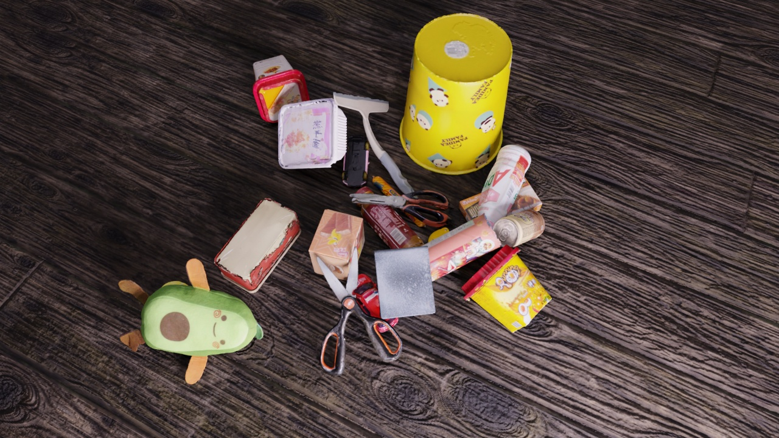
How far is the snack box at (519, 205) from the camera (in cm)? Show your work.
Edges: (459, 208), (538, 197)
Real span ≈ 16.4 cm
Span in pixels = √((538 − 459)² + (208 − 197)²) = 80 px
Focal length ≈ 560 px
Distance = focal length × real span ÷ span in pixels = 560 × 16.4 ÷ 80 = 114.8 cm
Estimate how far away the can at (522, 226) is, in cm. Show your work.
Edges: (497, 237), (543, 218)
Real span ≈ 9.5 cm
Span in pixels = √((543 − 497)² + (237 − 218)²) = 50 px
Distance = focal length × real span ÷ span in pixels = 560 × 9.5 ÷ 50 = 106.4 cm
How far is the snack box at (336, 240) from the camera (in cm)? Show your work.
Edges: (342, 213), (320, 275)
Real span ≈ 12.5 cm
Span in pixels = √((342 − 320)² + (275 − 213)²) = 66 px
Distance = focal length × real span ÷ span in pixels = 560 × 12.5 ÷ 66 = 106.1 cm
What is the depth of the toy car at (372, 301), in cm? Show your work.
Edges: (359, 274), (392, 327)
Real span ≈ 11.6 cm
Span in pixels = √((392 − 359)² + (327 − 274)²) = 62 px
Distance = focal length × real span ÷ span in pixels = 560 × 11.6 ÷ 62 = 104.8 cm
